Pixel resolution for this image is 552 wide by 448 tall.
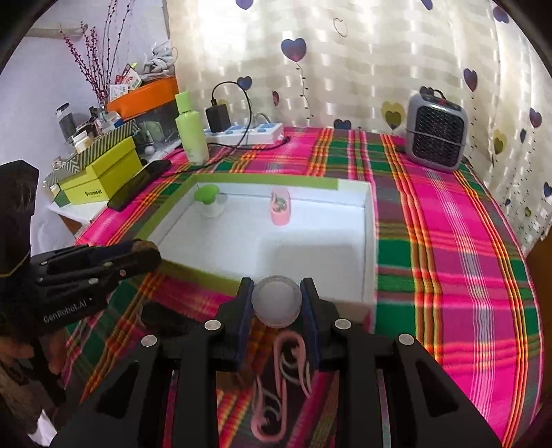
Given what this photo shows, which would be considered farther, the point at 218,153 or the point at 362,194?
the point at 218,153

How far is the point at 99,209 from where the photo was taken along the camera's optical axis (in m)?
0.355

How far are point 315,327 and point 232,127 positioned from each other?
0.510 metres

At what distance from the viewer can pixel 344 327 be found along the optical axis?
0.245 ft

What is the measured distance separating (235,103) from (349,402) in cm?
66.2

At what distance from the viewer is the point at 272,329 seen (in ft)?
0.506

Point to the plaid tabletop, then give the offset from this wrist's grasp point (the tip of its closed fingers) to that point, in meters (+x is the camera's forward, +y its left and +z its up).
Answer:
[449, 258], offset (0.039, -0.185, 0.007)

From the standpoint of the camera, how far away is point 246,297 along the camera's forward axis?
3.88 inches

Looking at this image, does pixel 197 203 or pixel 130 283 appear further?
pixel 197 203

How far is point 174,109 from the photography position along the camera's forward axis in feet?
1.671

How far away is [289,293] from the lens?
0.113 meters

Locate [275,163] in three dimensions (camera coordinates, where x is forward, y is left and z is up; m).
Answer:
(0.345, -0.002, 0.113)

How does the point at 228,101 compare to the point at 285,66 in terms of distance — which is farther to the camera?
the point at 228,101

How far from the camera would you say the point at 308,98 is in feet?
1.475

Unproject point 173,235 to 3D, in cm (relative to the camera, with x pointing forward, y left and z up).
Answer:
(24.9, 12.9, -0.5)

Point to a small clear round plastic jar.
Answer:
(276, 301)

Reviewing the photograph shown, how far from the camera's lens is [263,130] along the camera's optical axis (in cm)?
41.2

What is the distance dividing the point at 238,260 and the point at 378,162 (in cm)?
28.7

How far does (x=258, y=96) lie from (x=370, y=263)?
546 millimetres
